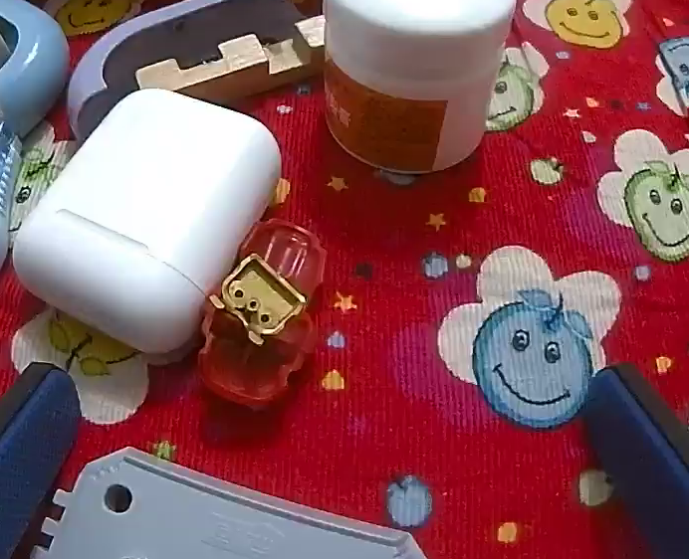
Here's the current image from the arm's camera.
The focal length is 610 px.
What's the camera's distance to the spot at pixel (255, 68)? 14.2 cm
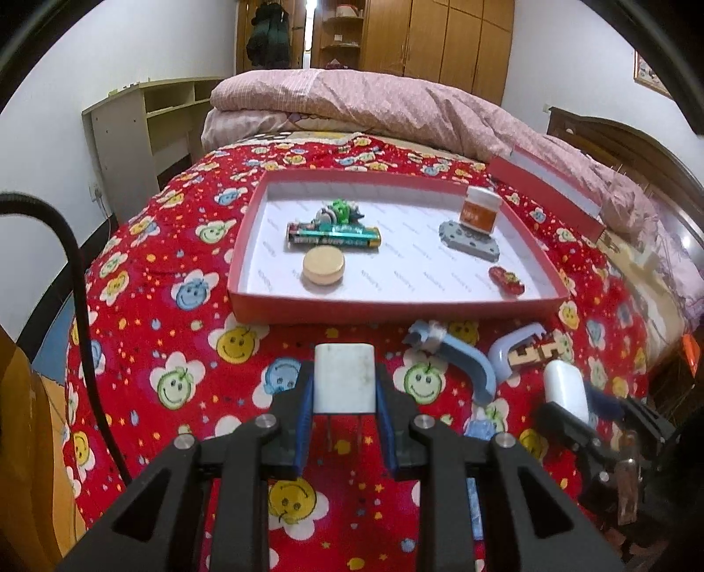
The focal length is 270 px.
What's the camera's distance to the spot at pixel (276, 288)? 19.2 cm
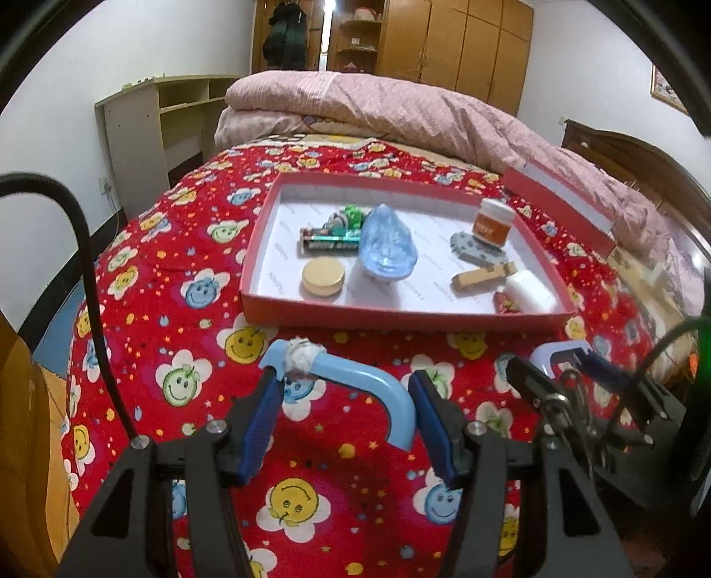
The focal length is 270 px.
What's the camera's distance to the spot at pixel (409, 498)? 12.3 cm
